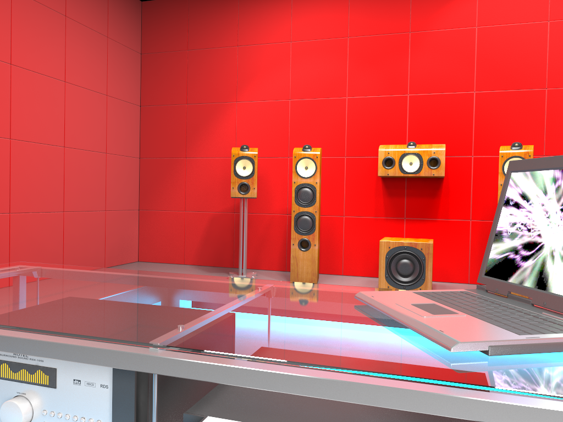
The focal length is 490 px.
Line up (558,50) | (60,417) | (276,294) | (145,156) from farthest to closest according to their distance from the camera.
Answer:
(145,156) → (558,50) → (276,294) → (60,417)

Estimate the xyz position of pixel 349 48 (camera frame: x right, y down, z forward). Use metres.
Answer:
(0.57, -1.36, 4.07)

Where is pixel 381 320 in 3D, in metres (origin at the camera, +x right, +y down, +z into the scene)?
(0.17, 0.18, 0.80)

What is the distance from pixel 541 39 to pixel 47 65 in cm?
366

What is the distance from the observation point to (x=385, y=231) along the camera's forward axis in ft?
13.2

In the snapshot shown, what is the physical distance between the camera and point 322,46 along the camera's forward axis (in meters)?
4.14

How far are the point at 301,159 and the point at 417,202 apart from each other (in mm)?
1043

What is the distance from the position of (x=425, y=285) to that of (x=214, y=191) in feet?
6.82

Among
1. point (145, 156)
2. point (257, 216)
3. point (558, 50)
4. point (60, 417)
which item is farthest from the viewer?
point (145, 156)

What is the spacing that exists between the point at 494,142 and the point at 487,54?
680 millimetres

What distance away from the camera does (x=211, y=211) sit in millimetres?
4482

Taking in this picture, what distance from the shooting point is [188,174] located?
4546 millimetres

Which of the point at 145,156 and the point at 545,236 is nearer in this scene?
the point at 545,236

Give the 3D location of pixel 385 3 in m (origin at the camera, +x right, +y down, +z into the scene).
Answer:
(0.85, -1.70, 3.98)

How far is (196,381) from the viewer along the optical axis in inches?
34.4

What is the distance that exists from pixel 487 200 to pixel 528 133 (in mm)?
578

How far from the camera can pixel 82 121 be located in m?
3.94

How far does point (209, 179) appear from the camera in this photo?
448 centimetres

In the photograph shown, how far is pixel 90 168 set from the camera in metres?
4.05

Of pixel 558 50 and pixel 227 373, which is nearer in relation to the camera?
pixel 227 373

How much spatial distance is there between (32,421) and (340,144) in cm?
357

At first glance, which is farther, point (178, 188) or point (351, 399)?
point (178, 188)

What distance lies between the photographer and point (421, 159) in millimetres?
3692
